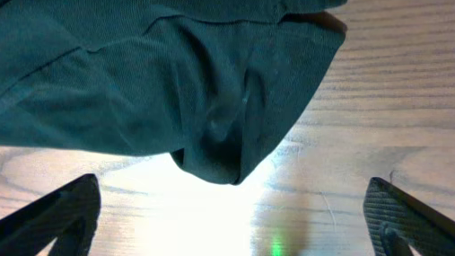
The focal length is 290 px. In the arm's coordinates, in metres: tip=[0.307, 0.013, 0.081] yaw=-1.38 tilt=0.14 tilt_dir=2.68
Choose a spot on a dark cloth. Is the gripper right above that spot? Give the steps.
Dark cloth: pixel (132, 49)
Where the gripper would land: (245, 80)
Gap right in the image ≈ -0.062 m
Gap up in the image ≈ 0.017 m
Image right, in the arm's axes = (cos(yaw), sin(yaw)) = (cos(-1.38), sin(-1.38)) = (0.190, -0.982)
Image up, in the arm's axes = (-sin(yaw), cos(yaw)) = (0.982, 0.190)
Move = gap right × image right + gap up × image up = -0.062 × (0.190, -0.982) + 0.017 × (0.982, 0.190) = (0.005, 0.064) m
New position = tip + move = (0.307, 0.013) + (0.005, 0.064) = (0.312, 0.077) m
Distance to move = √(0.005² + 0.064²) = 0.064 m
Lined up (within 0.02 m)? 0.064 ≥ 0.02, so no
